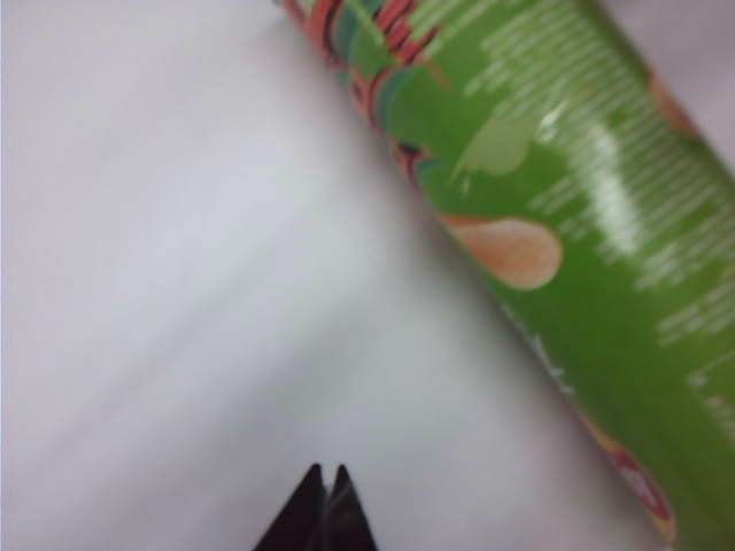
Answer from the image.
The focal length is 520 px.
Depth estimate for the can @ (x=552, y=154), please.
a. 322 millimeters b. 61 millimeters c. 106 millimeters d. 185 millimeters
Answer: c.
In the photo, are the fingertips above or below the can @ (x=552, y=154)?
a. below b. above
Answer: a.
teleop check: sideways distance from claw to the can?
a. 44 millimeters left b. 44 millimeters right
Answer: b.
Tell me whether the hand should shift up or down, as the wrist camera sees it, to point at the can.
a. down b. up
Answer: b.
